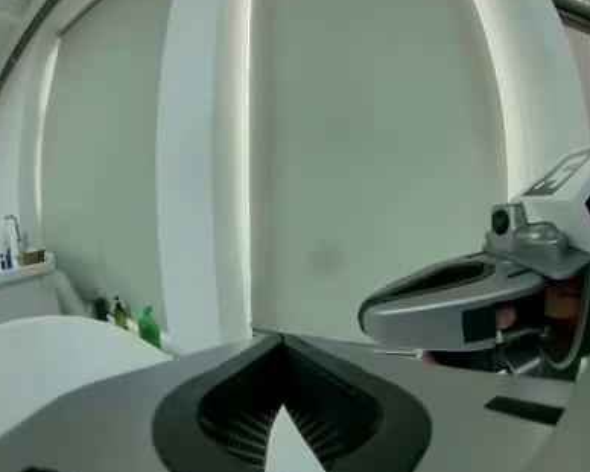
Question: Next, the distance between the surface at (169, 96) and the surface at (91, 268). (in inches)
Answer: around 40.5 in

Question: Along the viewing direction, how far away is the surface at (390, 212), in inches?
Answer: around 23.2 in

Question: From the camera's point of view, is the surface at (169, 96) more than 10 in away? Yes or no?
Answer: yes

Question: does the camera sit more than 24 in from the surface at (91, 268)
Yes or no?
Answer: yes

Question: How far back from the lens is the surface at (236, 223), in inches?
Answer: around 25.0 in

